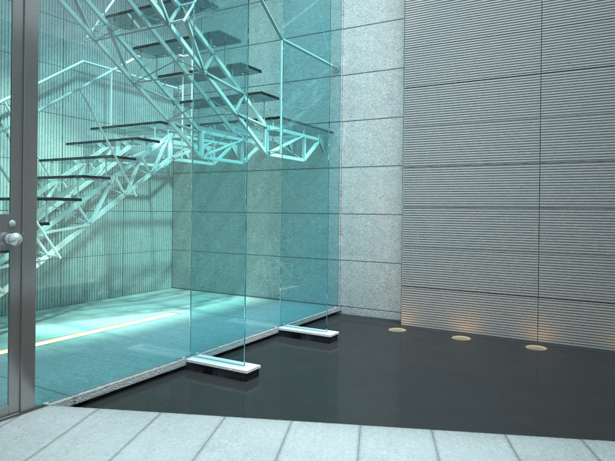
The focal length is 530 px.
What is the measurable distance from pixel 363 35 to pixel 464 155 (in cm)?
142

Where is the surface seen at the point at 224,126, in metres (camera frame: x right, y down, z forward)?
(-0.45, -0.47, 2.90)

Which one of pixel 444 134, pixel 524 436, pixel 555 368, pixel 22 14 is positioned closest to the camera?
pixel 524 436

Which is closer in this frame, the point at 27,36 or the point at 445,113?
the point at 27,36

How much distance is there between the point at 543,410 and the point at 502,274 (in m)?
1.50

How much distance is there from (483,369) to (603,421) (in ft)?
2.58

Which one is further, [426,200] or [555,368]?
[426,200]

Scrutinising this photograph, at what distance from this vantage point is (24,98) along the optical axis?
2.15 metres

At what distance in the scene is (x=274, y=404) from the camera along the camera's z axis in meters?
2.44

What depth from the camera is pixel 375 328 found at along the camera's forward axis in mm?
4075

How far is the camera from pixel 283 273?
3.82 m

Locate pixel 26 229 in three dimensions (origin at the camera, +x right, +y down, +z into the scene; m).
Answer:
(-1.14, 0.07, 2.16)

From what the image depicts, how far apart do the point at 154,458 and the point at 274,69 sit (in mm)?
2688

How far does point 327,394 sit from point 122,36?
6.57 feet

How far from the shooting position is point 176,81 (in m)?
2.90

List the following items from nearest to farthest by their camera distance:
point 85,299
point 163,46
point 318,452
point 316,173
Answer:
1. point 318,452
2. point 85,299
3. point 163,46
4. point 316,173

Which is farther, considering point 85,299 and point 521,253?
point 521,253

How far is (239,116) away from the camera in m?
2.85

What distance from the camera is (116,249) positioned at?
101 inches

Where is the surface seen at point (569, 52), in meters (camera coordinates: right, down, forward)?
(1.77, -1.08, 3.61)

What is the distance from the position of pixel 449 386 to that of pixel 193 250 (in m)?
1.55

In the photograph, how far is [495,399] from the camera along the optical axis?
2544 mm

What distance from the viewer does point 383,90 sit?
4.46 m
